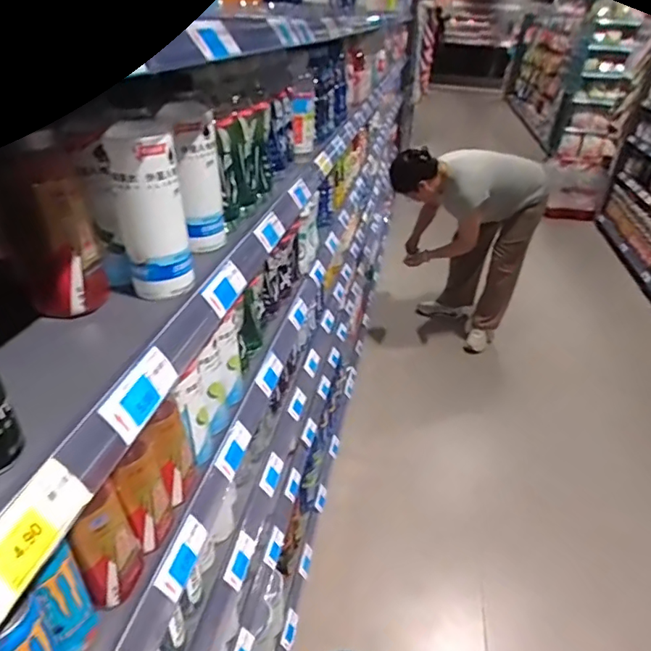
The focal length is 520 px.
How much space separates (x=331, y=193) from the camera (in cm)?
163.9

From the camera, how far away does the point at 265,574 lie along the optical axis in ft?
3.986

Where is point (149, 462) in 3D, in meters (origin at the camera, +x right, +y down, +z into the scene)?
(-0.199, 0.154, 0.591)

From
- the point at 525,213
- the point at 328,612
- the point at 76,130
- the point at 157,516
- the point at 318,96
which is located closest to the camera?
the point at 76,130

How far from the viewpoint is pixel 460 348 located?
2.809 m

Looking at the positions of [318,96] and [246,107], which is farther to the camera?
[318,96]

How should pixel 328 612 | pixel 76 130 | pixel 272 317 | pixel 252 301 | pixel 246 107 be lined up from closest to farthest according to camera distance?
pixel 76 130, pixel 246 107, pixel 252 301, pixel 272 317, pixel 328 612

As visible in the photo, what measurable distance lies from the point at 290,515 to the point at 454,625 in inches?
21.64

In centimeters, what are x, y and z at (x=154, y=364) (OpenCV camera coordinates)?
(-16.3, 3.7, 50.0)

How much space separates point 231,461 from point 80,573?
0.992 ft

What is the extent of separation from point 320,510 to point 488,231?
173.6 centimetres

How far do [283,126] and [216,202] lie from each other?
39.8cm

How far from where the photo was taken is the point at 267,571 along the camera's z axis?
1219 mm

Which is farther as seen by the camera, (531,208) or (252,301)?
(531,208)

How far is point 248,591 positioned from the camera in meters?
1.131

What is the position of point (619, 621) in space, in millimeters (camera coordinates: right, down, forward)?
(1074, 1082, 1913)

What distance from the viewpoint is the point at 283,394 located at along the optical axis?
1.282m

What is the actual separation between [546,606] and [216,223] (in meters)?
1.934

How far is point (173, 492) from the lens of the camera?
649 mm

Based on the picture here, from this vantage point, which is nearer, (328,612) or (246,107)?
(246,107)

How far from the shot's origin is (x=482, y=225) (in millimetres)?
2697

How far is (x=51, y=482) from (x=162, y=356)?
0.542 feet

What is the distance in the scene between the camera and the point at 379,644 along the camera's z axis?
1.431 m
